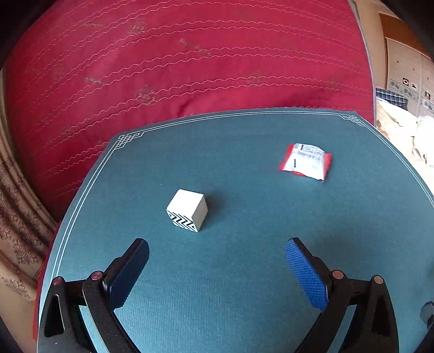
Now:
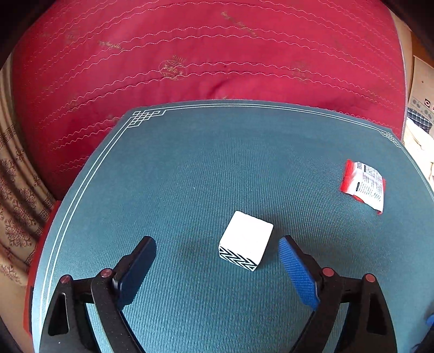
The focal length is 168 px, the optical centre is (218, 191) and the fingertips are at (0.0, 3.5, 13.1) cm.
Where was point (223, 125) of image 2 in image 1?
[190, 137]
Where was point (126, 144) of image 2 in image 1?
[114, 163]
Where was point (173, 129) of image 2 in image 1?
[151, 146]
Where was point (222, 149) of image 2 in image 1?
[189, 156]
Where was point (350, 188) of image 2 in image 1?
[287, 165]
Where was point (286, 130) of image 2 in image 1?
[242, 132]
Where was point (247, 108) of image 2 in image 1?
[210, 120]
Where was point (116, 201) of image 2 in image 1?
[108, 213]
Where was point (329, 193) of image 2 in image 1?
[269, 173]
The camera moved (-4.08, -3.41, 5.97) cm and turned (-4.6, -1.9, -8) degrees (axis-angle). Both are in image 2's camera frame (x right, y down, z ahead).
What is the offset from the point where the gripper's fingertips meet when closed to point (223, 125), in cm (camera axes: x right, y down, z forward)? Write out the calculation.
Same point in image 1: (190, 137)
Lens distortion: too large to triangulate
Depth ≈ 25.9 cm
Right of the camera ≈ 0.9 cm
Down from the camera ≈ -10.8 cm
Offset = (right, down, depth) - fingertips = (0.9, -10.8, 25.9) - (0.0, 3.5, 13.1) = (0.9, -14.3, 12.8) cm
Is that point where the fingertips would close? no
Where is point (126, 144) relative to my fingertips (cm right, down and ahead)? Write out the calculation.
Same point in image 1: (114, 163)
Lens distortion: too large to triangulate
Depth ≈ 24.5 cm
Right of the camera ≈ -15.5 cm
Down from the camera ≈ -8.0 cm
Offset = (right, down, depth) - fingertips = (-15.5, -8.0, 24.5) - (0.0, 3.5, 13.1) = (-15.5, -11.5, 11.4) cm
Is that point where the fingertips would close? no
